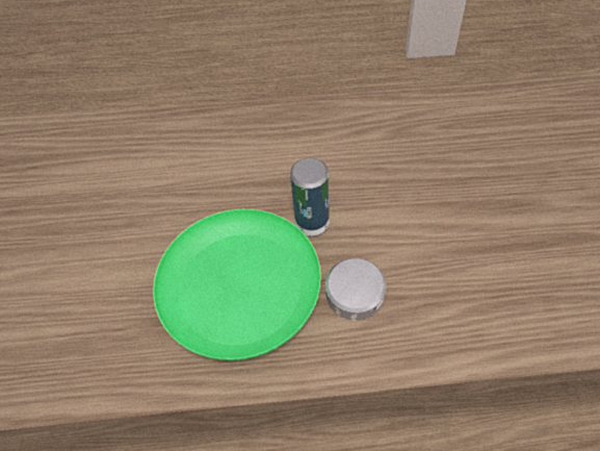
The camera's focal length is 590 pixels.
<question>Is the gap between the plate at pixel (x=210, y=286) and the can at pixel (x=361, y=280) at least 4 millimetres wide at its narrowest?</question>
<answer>yes</answer>
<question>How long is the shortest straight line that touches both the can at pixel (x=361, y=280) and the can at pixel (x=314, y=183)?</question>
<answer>around 68 millimetres</answer>
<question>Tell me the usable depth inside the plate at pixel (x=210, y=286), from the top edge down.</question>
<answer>around 27 millimetres</answer>
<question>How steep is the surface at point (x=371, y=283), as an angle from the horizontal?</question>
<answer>around 0 degrees</answer>
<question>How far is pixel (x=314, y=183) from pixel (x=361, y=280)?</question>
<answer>around 152 millimetres</answer>
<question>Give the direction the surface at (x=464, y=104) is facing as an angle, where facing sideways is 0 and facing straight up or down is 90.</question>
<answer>around 90 degrees</answer>
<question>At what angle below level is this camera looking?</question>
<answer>around 57 degrees</answer>
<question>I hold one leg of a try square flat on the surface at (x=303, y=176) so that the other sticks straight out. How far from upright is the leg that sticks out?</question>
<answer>around 1 degree</answer>
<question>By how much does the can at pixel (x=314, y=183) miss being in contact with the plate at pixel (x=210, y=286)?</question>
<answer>around 6 millimetres</answer>
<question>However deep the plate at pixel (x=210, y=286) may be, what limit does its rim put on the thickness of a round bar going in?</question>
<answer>around 232 millimetres</answer>
